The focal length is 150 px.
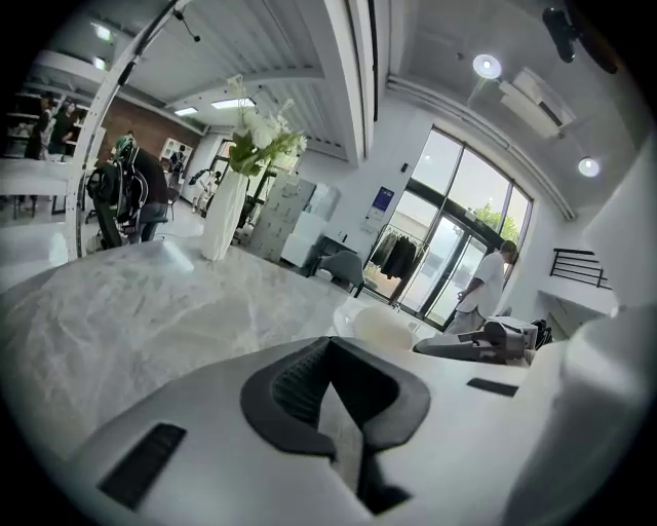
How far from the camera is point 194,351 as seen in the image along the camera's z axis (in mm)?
131

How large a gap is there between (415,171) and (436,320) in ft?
11.471

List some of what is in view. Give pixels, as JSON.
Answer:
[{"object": "plate", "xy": [381, 325]}]

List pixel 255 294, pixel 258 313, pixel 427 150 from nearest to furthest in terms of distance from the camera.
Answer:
pixel 258 313, pixel 255 294, pixel 427 150

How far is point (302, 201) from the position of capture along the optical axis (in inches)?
111.79

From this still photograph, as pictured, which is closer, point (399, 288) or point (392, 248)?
point (392, 248)

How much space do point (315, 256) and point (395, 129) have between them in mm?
3347

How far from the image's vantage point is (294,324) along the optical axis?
0.901 ft

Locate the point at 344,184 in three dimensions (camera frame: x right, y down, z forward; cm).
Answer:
(34.3, -164.5, 304.5)

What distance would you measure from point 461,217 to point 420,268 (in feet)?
5.015

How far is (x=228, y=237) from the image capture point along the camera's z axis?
319 millimetres

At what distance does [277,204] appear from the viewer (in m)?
2.918

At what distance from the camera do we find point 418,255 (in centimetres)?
310.5

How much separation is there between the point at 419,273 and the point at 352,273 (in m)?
2.411

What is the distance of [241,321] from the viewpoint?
21.7 cm

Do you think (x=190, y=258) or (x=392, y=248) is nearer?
(x=190, y=258)

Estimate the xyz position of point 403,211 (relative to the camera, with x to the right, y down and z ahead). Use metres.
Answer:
(1.621, -1.104, 3.036)

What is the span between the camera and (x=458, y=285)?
9.830 ft
